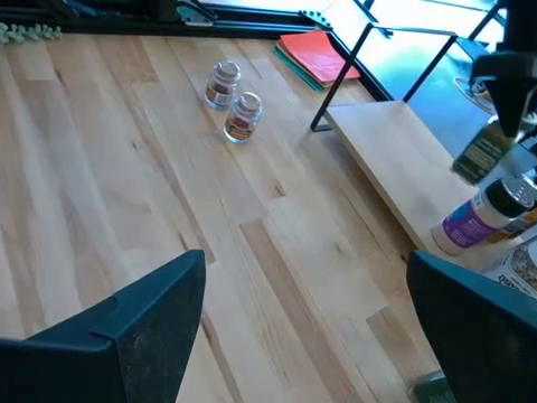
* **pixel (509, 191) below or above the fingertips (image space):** Above
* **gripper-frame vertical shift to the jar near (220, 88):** Up by 2.7 centimetres
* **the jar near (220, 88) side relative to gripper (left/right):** Left
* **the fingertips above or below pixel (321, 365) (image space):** Above
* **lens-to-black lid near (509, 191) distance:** 38.6 centimetres
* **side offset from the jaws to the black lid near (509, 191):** Right by 24.2 centimetres
